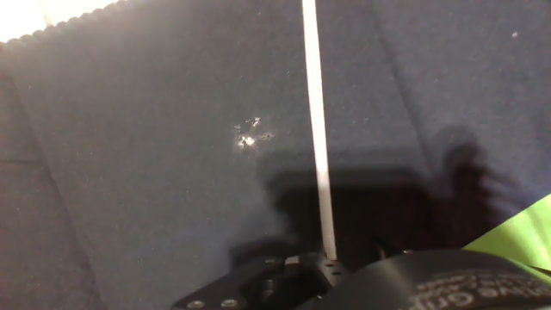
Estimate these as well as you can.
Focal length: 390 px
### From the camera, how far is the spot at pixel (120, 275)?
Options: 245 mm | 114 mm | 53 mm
245 mm

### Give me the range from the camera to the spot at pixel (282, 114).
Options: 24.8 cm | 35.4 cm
24.8 cm

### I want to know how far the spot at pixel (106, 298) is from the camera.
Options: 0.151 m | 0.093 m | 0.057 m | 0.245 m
0.245 m

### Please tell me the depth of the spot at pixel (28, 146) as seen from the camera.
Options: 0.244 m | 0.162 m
0.244 m

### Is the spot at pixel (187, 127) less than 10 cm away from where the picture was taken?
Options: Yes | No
No

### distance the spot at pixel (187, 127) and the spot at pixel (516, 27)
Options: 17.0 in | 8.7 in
8.7 in

